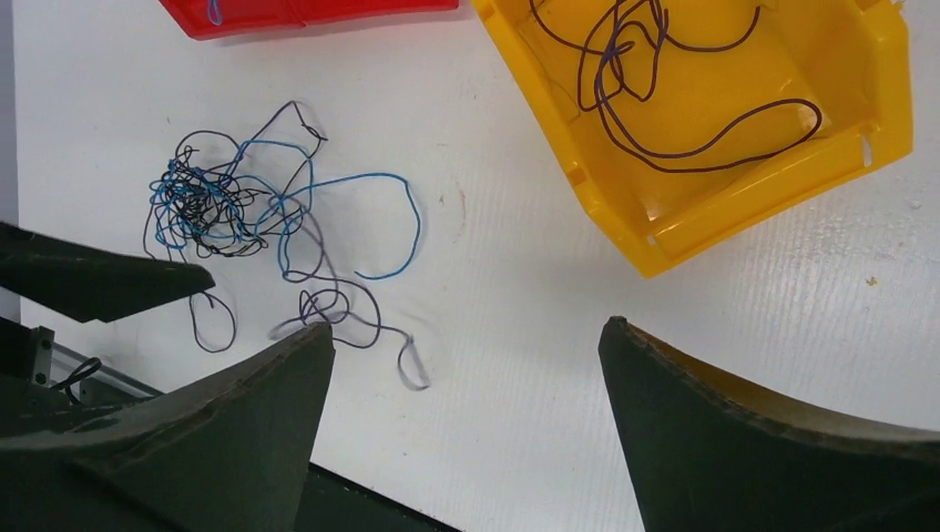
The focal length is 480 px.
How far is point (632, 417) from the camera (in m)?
0.120
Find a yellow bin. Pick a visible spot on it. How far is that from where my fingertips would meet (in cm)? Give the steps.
Where the fingertips would meet: pixel (460, 322), depth: about 14.9 cm
Yellow bin: pixel (782, 71), depth: about 23.1 cm
Forward = object depth - fingertip depth = 23.1 - 14.9 = 8.2 cm
Right of the fingertips: about 15.8 cm
Down from the fingertips: about -11.3 cm
Straight-line distance = sqrt(forward^2 + right^2 + down^2) = sqrt(8.2^2 + 15.8^2 + (-11.3)^2) = 21.1 cm
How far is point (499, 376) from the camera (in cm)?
32.0
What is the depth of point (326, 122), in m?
0.365
